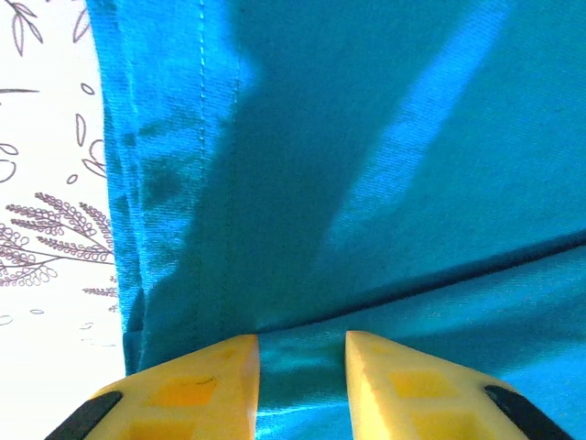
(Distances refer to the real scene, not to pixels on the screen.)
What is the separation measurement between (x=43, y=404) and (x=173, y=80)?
10.1cm

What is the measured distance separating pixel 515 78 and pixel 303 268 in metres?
0.070

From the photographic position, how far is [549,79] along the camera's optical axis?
87 mm

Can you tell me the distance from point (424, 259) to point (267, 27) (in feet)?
0.234

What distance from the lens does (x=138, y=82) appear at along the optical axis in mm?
71

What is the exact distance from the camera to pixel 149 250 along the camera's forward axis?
84 millimetres

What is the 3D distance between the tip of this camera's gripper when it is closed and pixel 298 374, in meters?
0.012

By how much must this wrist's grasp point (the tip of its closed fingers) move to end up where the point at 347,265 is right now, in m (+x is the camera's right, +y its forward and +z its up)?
(0.012, 0.002, 0.022)

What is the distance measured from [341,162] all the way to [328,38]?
27 mm

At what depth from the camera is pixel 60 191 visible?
0.084 m

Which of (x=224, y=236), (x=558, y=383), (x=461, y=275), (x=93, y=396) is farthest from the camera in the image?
(x=558, y=383)

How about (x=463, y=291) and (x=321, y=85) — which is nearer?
(x=321, y=85)

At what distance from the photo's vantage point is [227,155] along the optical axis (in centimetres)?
7.9

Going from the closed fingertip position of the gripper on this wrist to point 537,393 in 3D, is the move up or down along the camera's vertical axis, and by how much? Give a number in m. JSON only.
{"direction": "down", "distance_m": 0.029}

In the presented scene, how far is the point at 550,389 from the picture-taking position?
12.9 cm

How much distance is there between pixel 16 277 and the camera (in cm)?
8.9

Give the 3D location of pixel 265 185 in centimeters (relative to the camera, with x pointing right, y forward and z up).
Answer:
(-0.7, 8.3, 0.8)

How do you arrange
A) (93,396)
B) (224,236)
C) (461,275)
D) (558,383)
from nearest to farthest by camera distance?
(93,396) < (224,236) < (461,275) < (558,383)

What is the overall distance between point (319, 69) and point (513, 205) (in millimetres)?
67

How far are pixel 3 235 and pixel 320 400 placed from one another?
9.3 centimetres

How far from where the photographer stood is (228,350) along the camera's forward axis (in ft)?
0.266

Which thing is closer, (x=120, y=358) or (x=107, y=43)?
(x=107, y=43)

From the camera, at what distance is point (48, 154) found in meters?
0.081

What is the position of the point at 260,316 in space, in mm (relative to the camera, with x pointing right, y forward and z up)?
(-10, 97, -26)

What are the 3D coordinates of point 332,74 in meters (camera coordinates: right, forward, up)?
(0.008, 0.077, 0.032)

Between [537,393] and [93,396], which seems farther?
[537,393]

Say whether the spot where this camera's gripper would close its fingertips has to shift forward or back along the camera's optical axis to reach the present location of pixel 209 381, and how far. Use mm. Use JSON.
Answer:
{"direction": "back", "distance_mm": 25}
